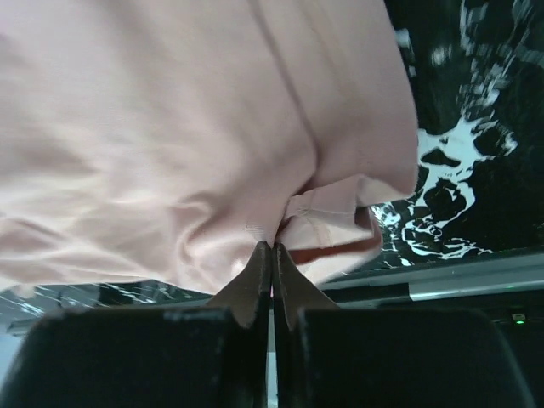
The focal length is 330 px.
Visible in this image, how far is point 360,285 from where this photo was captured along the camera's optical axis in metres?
0.27

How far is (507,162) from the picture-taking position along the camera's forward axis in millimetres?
148

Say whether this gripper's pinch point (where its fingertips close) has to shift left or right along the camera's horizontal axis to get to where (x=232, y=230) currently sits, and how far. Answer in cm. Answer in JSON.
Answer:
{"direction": "left", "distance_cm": 2.2}

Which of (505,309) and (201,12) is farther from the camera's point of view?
(505,309)

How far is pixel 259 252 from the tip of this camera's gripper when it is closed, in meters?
0.02

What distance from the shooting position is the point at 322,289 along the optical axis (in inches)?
11.15

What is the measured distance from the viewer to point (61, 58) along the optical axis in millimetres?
146

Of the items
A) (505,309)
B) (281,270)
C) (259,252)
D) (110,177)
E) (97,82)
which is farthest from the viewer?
(505,309)

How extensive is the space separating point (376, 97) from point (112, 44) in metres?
0.11

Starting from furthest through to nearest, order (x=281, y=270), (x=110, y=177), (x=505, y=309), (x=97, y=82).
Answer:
(x=505, y=309)
(x=110, y=177)
(x=97, y=82)
(x=281, y=270)

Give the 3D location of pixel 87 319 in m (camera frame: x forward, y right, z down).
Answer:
(0.034, -0.019, 0.011)

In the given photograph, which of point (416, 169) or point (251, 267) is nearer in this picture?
point (251, 267)

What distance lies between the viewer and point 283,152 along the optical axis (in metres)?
0.16

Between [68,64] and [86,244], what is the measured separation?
0.411ft

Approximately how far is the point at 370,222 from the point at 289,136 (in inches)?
2.10

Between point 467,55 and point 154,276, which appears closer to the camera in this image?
point 467,55

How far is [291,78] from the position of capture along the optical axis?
13.5 centimetres

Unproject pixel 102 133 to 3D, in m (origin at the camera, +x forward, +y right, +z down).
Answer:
(0.173, -0.091, -0.039)

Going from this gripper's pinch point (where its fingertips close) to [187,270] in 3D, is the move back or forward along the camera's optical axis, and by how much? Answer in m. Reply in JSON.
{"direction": "forward", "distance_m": 0.082}

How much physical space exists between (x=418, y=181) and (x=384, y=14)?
8.5cm

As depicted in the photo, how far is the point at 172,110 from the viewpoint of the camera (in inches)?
6.12

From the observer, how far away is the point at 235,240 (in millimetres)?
182

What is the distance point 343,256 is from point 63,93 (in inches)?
6.25

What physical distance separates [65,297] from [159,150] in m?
0.37

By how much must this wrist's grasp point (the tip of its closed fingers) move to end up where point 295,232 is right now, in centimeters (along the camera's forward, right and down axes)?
(0.7, 1.1, -0.8)

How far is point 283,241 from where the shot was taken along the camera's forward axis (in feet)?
0.53

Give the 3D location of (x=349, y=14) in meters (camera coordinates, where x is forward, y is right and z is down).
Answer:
(0.111, 0.025, -0.065)
